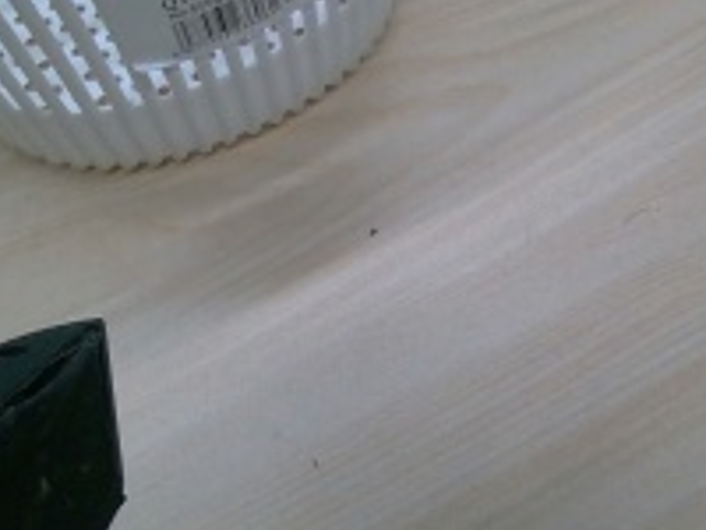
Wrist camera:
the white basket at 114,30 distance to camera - 7 inches
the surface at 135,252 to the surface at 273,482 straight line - 3 inches
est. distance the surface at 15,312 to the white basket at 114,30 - 3 inches
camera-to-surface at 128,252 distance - 9 inches
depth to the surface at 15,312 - 9 inches
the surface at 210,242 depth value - 9 inches
